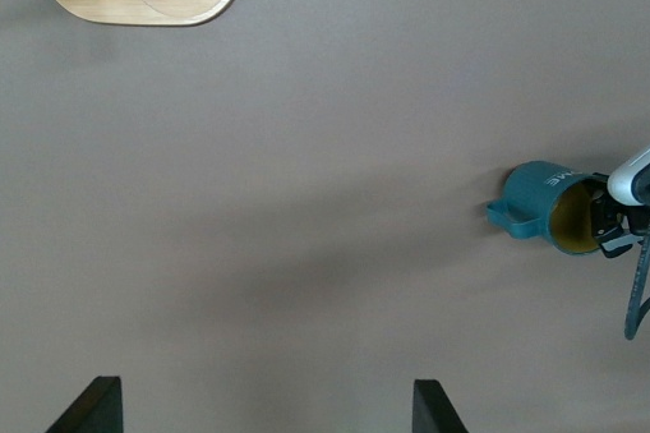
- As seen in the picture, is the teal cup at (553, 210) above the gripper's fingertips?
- yes
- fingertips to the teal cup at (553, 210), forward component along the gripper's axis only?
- 317 millimetres
